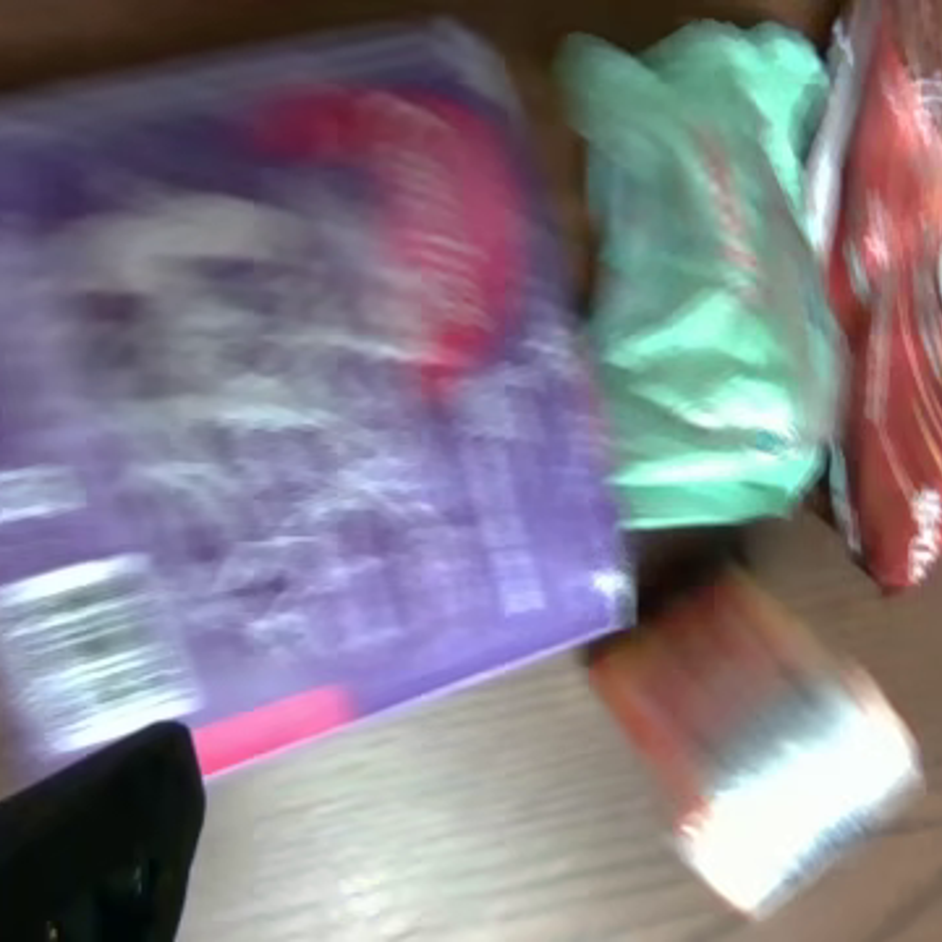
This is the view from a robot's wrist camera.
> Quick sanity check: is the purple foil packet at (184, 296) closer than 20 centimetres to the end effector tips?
yes
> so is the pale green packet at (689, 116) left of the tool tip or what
no
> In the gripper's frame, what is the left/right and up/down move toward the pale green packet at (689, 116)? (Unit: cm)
right: 2.1 centimetres, up: 6.1 centimetres
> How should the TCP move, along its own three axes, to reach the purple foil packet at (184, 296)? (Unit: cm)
left: 6.7 centimetres, up: 3.7 centimetres, forward: 6.8 centimetres
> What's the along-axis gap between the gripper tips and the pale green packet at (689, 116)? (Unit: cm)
roughly 12.7 centimetres
